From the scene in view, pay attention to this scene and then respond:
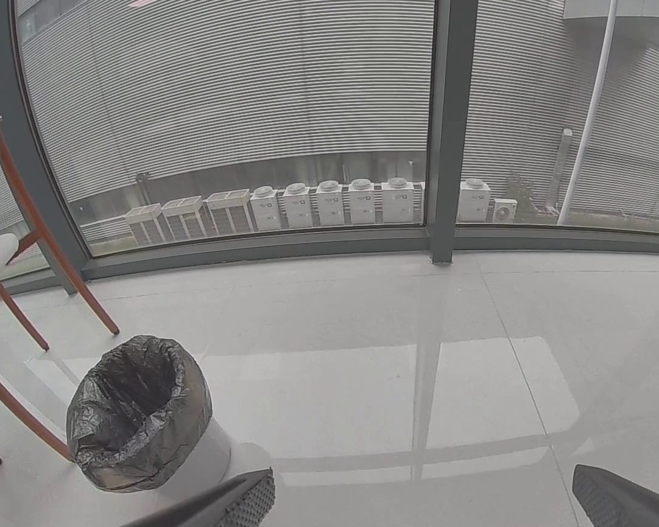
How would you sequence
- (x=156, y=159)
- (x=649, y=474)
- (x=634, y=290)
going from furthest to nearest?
(x=156, y=159), (x=634, y=290), (x=649, y=474)

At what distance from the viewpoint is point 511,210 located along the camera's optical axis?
95.4 centimetres

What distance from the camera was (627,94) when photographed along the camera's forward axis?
654 mm

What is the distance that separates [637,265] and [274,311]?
1.269m

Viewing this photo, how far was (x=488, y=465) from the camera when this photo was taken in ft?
1.442

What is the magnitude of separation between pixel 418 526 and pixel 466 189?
0.920 m

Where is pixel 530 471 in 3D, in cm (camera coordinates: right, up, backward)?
(34.5, -37.1, -40.5)

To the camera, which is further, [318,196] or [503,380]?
[318,196]

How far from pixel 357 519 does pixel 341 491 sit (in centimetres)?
5.9

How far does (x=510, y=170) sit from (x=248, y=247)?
0.877 meters

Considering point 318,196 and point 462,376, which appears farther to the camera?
point 318,196

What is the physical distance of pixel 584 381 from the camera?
0.516 meters

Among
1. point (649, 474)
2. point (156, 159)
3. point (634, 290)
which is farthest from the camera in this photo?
point (156, 159)

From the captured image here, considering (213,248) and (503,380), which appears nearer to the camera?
(503,380)

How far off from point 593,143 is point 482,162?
1.276ft

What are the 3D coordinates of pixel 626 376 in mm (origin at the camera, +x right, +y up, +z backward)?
(687, -248, -490)

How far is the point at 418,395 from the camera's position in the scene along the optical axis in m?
0.593

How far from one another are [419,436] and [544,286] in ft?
1.998

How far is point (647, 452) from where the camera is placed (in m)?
0.340

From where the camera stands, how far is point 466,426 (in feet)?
1.677

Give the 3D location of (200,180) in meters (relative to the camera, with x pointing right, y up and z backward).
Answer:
(-0.422, 0.270, -1.033)

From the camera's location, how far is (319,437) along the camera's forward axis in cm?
56.1

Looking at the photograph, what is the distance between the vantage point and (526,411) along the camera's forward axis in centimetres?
50.3
